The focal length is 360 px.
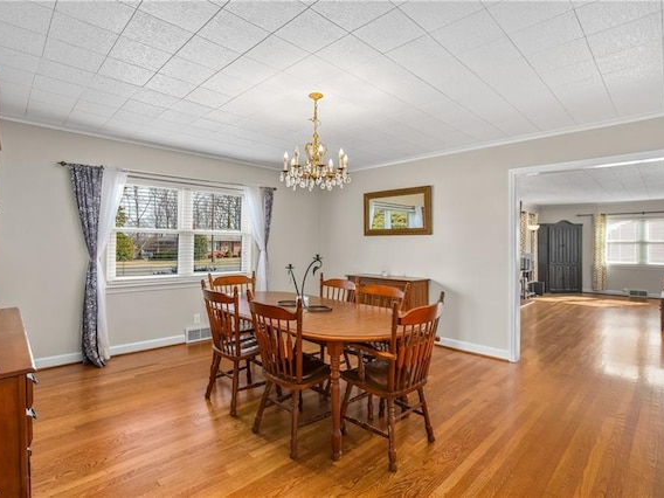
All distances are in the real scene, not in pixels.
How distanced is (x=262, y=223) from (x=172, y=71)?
2.99 metres

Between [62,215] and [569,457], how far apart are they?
15.8 ft

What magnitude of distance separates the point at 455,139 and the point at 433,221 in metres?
1.12

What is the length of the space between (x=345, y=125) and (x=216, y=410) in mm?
2823

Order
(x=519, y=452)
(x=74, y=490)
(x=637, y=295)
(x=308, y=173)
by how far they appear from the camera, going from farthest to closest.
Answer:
1. (x=637, y=295)
2. (x=308, y=173)
3. (x=519, y=452)
4. (x=74, y=490)

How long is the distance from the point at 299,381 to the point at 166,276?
3.00 m

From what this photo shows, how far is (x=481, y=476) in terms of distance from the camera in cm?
210

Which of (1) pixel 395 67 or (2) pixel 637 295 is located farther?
(2) pixel 637 295

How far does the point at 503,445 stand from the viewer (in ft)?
7.93

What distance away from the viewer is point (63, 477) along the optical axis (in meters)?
1.99

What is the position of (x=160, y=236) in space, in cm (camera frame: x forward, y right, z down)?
(457, -218, -16)

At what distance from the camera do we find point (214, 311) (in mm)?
2874

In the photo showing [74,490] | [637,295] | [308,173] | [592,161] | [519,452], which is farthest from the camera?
[637,295]

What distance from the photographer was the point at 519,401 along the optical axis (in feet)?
10.2

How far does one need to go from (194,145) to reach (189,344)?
2482 millimetres

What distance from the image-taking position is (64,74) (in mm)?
2532

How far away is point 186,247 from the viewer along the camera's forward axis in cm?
476

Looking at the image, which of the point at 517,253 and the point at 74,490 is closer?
the point at 74,490

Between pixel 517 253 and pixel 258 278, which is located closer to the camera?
pixel 517 253

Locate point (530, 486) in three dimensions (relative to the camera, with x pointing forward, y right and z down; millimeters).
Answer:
(2020, 1076, 1295)

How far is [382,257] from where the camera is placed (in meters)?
5.45

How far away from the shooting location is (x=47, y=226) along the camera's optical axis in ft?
12.0

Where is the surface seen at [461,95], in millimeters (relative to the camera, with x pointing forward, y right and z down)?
(2921, 1019, -1217)
